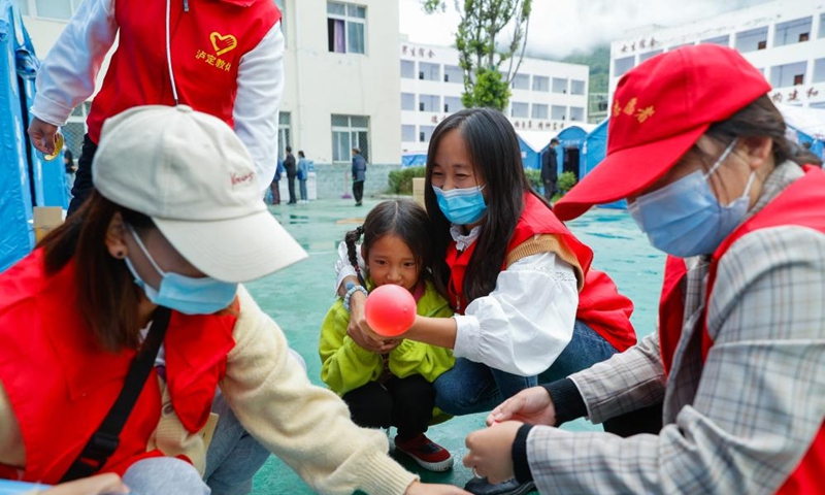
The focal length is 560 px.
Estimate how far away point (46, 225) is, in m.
3.60
